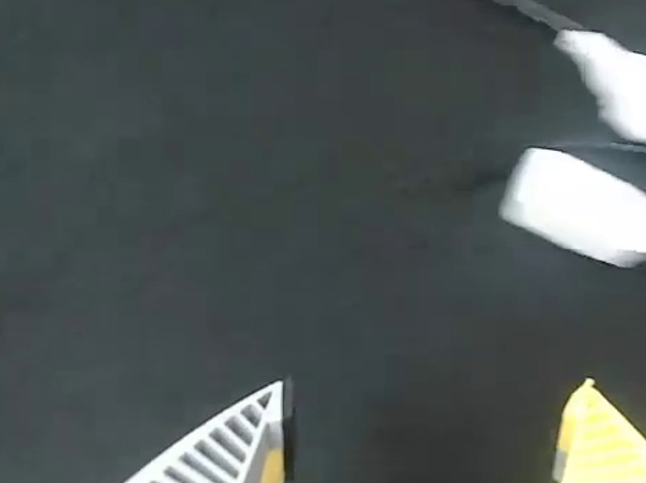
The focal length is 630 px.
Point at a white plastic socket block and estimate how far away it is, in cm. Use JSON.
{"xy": [563, 199], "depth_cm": 25.2}
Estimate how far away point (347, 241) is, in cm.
25.0
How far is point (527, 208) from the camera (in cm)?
25.8
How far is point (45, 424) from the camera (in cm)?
20.9
